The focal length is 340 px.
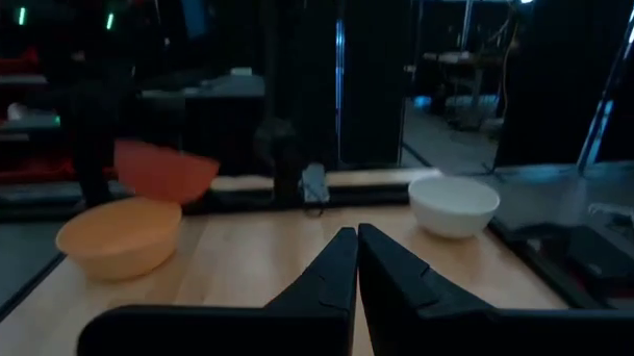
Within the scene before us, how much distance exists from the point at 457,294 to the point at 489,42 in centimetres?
436.7

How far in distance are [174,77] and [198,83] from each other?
0.076 metres

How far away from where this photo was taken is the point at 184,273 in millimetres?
502

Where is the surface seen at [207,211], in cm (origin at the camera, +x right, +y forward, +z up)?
(-21.5, 66.7, -6.7)

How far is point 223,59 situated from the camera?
131.2cm

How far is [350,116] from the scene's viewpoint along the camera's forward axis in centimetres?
250.0

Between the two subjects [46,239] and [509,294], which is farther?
[46,239]

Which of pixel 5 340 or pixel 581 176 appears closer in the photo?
pixel 5 340

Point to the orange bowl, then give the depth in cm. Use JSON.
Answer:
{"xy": [118, 236], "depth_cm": 54.6}

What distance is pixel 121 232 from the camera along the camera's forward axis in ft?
1.805

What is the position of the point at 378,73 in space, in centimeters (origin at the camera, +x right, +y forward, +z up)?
(43.8, 240.3, 74.5)

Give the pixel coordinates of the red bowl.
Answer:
(165, 171)

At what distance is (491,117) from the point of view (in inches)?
155.12

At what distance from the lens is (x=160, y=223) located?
1.832ft

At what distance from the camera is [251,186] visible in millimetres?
747

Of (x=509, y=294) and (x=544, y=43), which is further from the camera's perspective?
(x=544, y=43)

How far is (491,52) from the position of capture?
145.90 inches

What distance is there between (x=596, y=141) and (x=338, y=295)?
378.3 cm

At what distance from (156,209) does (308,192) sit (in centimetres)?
28.0
